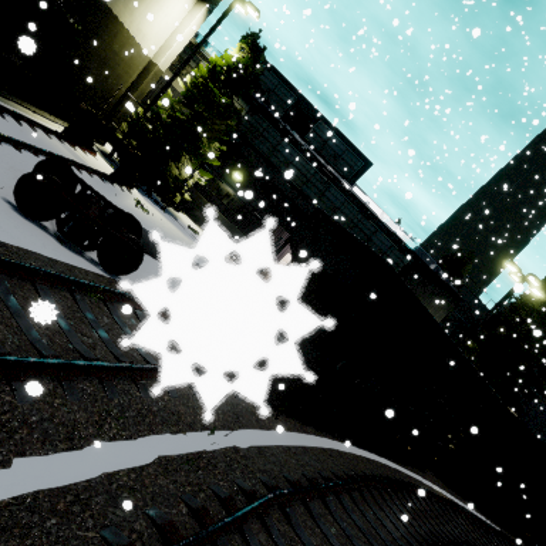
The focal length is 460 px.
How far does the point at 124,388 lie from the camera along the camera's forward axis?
6.64 m

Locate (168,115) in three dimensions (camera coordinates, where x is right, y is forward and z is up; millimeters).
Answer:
(-5157, 23125, 7624)

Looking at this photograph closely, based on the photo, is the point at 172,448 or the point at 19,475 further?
the point at 172,448

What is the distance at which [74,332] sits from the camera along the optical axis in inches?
275

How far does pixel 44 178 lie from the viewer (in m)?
9.49

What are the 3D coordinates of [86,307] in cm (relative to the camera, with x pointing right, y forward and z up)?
(-324, 785, -63)

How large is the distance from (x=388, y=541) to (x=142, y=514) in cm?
691

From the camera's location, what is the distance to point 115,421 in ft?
19.6

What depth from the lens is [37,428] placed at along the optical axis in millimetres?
4836

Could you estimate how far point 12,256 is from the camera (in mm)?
7527

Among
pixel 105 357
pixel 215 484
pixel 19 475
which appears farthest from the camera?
pixel 105 357

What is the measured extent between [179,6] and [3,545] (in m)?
24.6

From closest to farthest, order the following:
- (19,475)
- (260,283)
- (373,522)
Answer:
(260,283)
(19,475)
(373,522)

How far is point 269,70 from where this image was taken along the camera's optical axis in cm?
3031

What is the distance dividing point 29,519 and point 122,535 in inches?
35.8

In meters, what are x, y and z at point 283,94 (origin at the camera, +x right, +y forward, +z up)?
(0.66, 30.47, 11.37)

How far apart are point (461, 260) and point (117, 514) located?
140ft

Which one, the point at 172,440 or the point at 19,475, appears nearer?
the point at 19,475

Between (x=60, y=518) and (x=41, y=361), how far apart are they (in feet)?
6.22

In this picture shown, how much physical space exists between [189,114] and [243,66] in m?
3.53

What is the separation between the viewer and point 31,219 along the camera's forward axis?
9690 millimetres

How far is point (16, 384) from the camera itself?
16.3 ft

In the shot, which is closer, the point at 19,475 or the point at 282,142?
the point at 19,475
